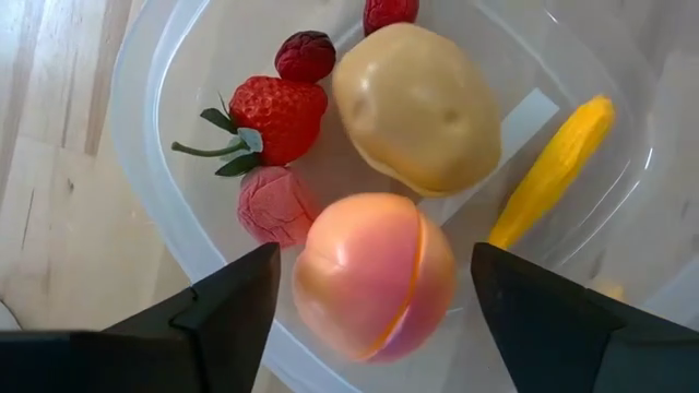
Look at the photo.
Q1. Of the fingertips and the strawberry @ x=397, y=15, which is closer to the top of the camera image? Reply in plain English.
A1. The strawberry @ x=397, y=15 is nearer the top of the camera image than the fingertips.

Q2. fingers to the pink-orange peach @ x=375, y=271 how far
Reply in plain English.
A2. The gap from the gripper tips to the pink-orange peach @ x=375, y=271 is around 1.7 centimeters.

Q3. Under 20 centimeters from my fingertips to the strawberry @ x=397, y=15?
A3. yes

